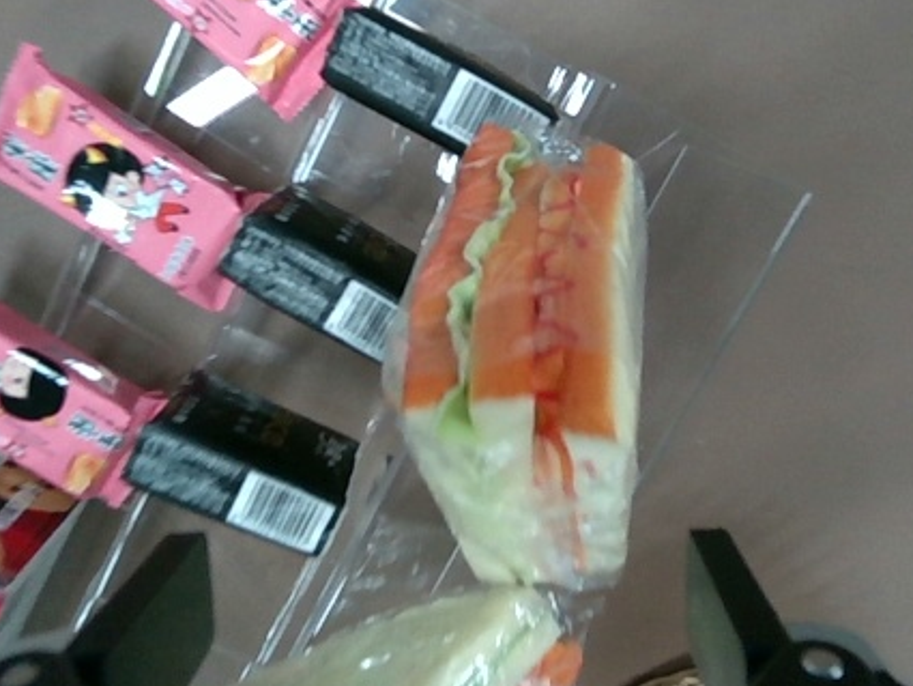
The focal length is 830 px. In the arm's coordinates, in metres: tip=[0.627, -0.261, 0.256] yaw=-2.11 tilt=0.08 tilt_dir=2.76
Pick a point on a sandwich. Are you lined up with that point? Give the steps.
Sandwich: at (381, 684)
Spot straight below the gripper: (460, 490)
Gap right in the image ≈ -0.031 m
Gap up in the image ≈ -0.098 m
Image right, in the arm's axes = (cos(yaw), sin(yaw)) = (cos(-2.11), sin(-2.11)) = (-0.513, -0.858)
Image up, in the arm's axes = (-sin(yaw), cos(yaw)) = (0.858, -0.513)
Move = gap right × image right + gap up × image up = -0.031 × (-0.513, -0.858) + (-0.098) × (0.858, -0.513) = (-0.068, 0.077) m
New position = tip + move = (0.627, -0.261) + (-0.068, 0.077) = (0.559, -0.184) m
Length of the move = √((-0.068)² + 0.077²) = 0.103 m
Lined up (within 0.02 m)? 0.103 ≥ 0.02, so no
